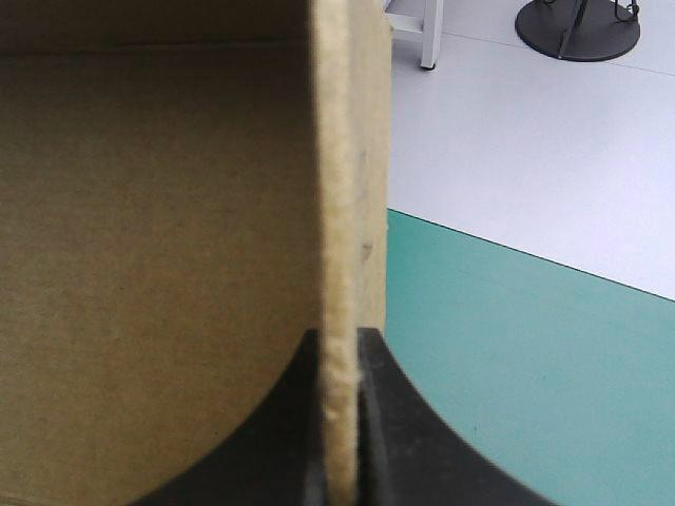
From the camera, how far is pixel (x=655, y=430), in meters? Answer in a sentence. I'd estimate 0.476 m.
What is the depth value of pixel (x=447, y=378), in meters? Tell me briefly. Roughly 0.520 m.
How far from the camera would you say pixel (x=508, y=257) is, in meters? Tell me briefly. Close to 0.600 m.
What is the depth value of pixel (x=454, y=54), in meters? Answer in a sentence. Its depth is about 1.981 m.
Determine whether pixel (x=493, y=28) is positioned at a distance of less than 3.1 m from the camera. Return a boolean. True
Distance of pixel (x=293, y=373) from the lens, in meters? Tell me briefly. Looks like 0.095 m.
